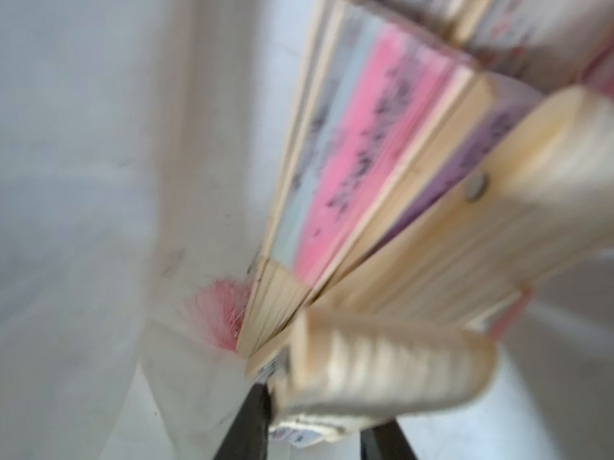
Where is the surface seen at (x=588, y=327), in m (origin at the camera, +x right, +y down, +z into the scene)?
(0.083, 0.027, 0.098)

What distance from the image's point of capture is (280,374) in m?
0.075

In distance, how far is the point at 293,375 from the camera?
0.066 metres

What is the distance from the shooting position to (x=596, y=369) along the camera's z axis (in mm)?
96

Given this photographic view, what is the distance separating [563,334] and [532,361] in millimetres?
14

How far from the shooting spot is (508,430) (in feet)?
0.385

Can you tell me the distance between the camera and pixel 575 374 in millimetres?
100

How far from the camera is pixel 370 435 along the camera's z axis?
7.8 cm

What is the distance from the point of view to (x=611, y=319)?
9.3cm

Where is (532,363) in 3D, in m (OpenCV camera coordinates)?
(0.075, 0.041, 0.111)

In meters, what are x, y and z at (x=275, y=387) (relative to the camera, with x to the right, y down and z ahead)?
(-0.007, 0.033, 0.078)

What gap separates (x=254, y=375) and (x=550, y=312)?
0.152 metres

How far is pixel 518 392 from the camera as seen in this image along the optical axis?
11.5 centimetres

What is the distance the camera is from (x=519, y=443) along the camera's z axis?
114 millimetres

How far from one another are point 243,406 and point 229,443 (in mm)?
12
